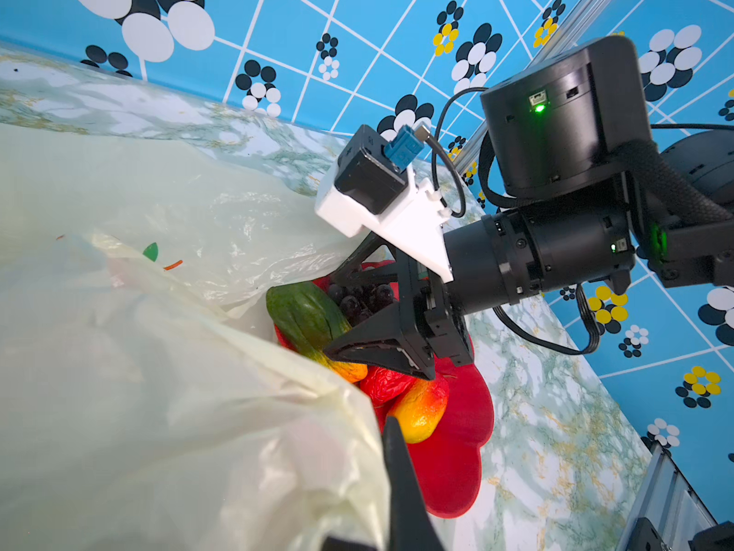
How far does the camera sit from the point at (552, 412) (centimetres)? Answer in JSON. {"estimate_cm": 47.5}
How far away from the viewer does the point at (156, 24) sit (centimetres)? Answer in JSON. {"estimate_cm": 39.4}
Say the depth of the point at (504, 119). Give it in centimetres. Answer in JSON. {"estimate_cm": 15.4}
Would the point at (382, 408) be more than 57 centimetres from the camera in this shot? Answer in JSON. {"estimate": false}
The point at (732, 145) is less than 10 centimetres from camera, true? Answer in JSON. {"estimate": false}
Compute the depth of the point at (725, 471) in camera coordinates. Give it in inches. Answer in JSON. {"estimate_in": 20.6}
